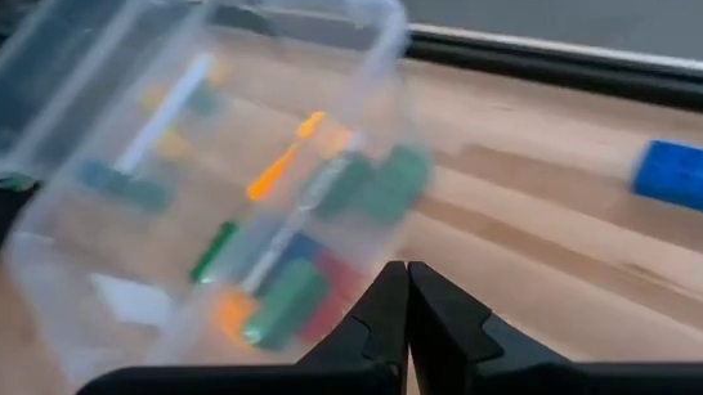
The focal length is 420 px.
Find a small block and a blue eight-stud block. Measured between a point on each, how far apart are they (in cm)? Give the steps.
Small block: pixel (299, 290), depth ≈ 27.3 cm
Blue eight-stud block: pixel (702, 179), depth ≈ 25.0 cm
Gap across the image ≈ 25.6 cm
Depth gap = 27.3 − 25.0 = 2.3 cm
Distance = √(gap across the image² + depth gap²) = √(25.6² + 2.3²) = 25.7 cm
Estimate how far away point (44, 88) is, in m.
0.42
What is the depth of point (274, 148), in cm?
43.1
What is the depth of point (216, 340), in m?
0.23
